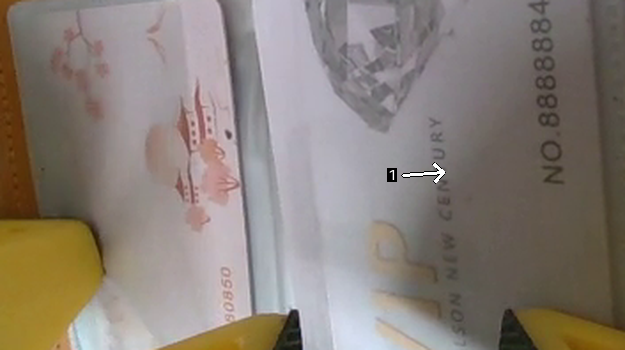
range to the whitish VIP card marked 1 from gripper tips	2.4 cm.
